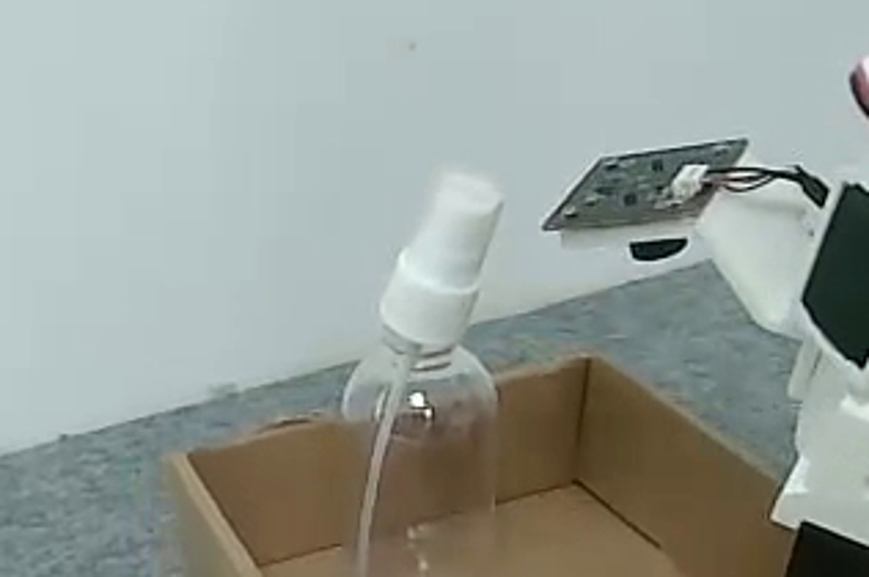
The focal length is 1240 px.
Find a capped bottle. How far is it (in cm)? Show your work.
Pixel: (422, 416)
Opposite edges: (342, 415), (496, 418)
Apparent span = sqrt((496 - 342)^2 + (418 - 415)^2) = 154 px
True span: about 4.1 cm
Distance from the camera = focal length * true span / apparent span = 1240 * 4.1 / 154 = 33.0 cm
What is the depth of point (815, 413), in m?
0.289
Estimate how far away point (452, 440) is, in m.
0.325
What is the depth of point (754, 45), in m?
0.582
